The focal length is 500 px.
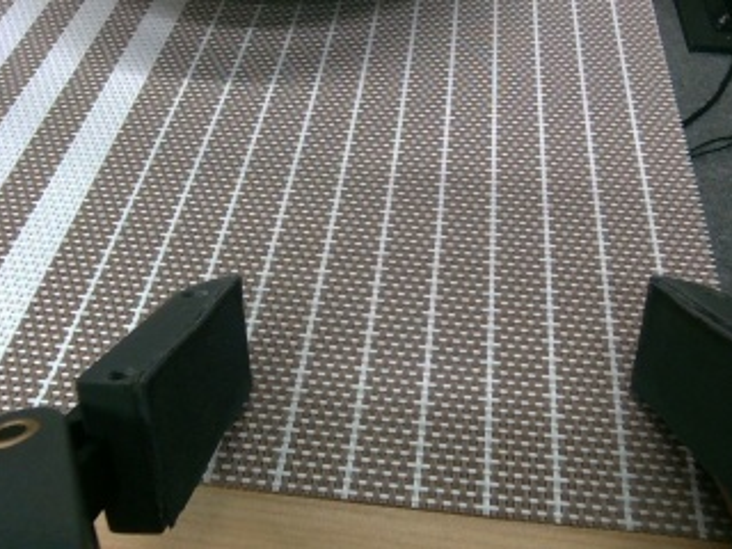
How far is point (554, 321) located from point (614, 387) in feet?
0.059

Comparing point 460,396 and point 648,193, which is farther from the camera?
point 648,193

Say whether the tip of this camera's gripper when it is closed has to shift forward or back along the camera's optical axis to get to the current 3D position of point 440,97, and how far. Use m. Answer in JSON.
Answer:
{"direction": "forward", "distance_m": 0.030}

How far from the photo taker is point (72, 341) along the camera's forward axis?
0.363 ft

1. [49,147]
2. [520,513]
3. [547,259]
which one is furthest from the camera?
[49,147]

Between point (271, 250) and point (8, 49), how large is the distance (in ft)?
0.385

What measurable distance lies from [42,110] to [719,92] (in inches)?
51.86

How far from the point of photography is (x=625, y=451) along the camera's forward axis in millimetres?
92

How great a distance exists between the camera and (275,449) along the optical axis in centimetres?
9.7

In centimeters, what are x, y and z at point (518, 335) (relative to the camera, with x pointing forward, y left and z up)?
(10.5, -3.3, -1.3)

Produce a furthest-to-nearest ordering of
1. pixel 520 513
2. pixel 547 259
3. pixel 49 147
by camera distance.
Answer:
pixel 49 147, pixel 547 259, pixel 520 513

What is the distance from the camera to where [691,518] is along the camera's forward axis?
0.086m

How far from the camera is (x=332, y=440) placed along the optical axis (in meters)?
0.097

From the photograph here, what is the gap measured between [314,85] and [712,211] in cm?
102.4

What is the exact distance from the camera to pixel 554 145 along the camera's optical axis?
13.1 centimetres

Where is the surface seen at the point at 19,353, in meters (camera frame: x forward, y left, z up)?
(0.110, 0.074, -0.017)

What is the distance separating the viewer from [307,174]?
0.130 m

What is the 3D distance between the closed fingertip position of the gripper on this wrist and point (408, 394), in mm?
21

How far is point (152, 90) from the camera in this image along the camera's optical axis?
0.149 m

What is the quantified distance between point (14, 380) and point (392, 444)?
7.9cm

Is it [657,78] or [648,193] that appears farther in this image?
[657,78]

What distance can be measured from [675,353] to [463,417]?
40 mm

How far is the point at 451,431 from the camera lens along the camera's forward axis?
0.096 meters

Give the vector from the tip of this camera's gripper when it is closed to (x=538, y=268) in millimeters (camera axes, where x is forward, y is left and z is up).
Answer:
(1, -23, 10)

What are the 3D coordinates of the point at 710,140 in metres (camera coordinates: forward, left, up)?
(0.993, -0.727, 0.283)

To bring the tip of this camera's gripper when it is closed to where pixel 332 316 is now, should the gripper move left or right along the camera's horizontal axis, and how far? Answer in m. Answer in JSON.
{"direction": "left", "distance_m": 0.024}
